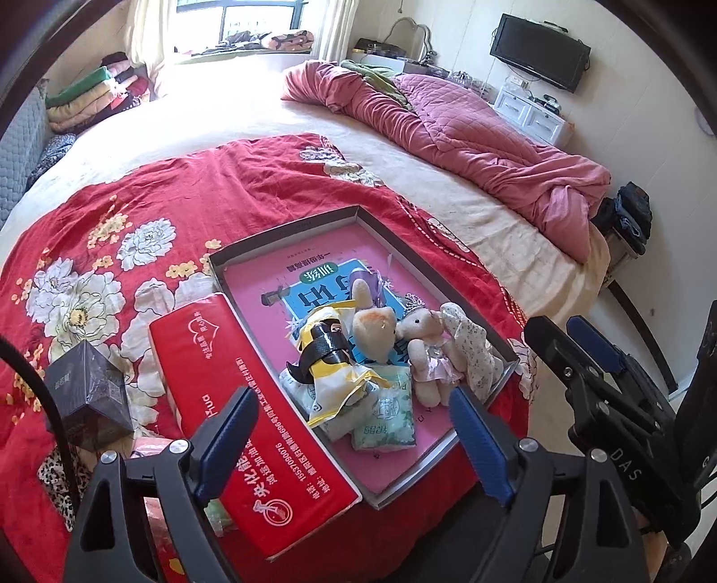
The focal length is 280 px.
- farther from lens, the surface at (364, 418) or the surface at (513, 169): the surface at (513, 169)
- 3D dist the surface at (364, 418) to the surface at (561, 425): 43 inches
- the surface at (435, 167) depth value: 24 inches
- the surface at (240, 293) observed depth: 11 inches
- estimated depth of the surface at (147, 373): 8 inches
- lens-to-surface at (561, 425) distance: 32 inches
- the surface at (333, 163) camera depth: 20 inches
- the surface at (147, 373) / the surface at (240, 293) distance: 5 inches
